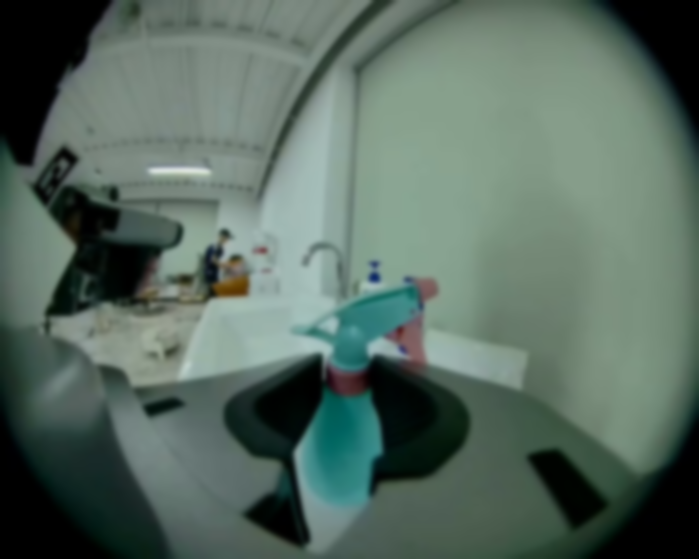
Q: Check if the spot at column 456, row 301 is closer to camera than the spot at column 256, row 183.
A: yep
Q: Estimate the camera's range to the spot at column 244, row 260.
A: 352.1 cm
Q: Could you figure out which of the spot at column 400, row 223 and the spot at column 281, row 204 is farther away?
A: the spot at column 281, row 204
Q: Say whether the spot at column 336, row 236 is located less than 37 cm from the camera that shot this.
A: nope
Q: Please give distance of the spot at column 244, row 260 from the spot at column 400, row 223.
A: 397.6 cm
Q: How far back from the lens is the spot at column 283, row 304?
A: 74.6 cm
